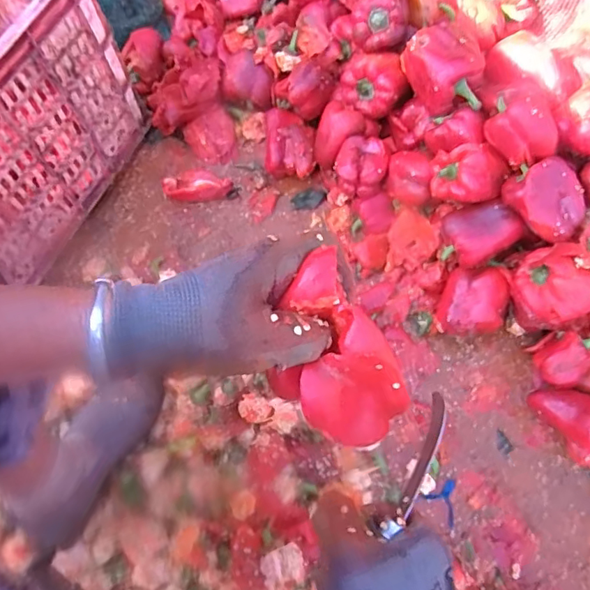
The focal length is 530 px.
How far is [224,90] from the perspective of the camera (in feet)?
2.90

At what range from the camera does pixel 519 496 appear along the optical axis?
0.69 meters

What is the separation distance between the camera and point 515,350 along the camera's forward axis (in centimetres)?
76.6

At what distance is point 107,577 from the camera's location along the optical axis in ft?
2.16

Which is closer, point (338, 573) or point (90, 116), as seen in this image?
point (338, 573)

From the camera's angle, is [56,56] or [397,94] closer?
[56,56]

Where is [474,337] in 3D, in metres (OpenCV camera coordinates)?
(0.265, 0.063, 0.778)

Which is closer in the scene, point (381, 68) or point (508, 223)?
point (508, 223)

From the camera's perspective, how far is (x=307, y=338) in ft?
0.95

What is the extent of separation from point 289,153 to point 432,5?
33.0 centimetres

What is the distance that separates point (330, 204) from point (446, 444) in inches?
16.08

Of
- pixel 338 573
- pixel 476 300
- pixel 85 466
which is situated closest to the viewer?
pixel 338 573

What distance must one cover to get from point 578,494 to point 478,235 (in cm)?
37.0

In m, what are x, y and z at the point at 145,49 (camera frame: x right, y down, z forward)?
(-0.258, -0.424, 0.934)

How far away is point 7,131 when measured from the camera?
66.7cm

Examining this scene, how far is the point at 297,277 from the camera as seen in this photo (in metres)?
0.29

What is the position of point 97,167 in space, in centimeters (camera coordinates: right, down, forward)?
(-31.0, -19.9, 84.5)

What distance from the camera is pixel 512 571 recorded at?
65.9cm

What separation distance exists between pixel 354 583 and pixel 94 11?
74.6 centimetres

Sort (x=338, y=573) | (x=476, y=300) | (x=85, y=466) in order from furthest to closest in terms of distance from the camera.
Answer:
1. (x=476, y=300)
2. (x=85, y=466)
3. (x=338, y=573)

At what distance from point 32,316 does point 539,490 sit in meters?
0.67

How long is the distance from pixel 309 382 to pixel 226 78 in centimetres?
70.6

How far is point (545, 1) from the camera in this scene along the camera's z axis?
88.5 cm
